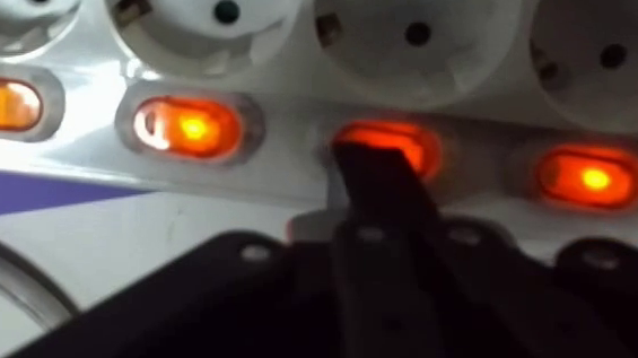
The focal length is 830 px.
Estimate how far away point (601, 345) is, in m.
0.095
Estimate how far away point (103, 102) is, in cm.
17.4
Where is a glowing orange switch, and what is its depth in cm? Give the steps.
Pixel: (411, 138)
Endpoints: (353, 122), (441, 163)
Span in the image = √((441 − 353)² + (163 − 122)²) = 97 px
Real span ≈ 2.0 cm
Distance from the camera = focal length × real span / span in the image = 830 × 2.0 / 97 = 17.1 cm
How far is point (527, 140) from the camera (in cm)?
16.9
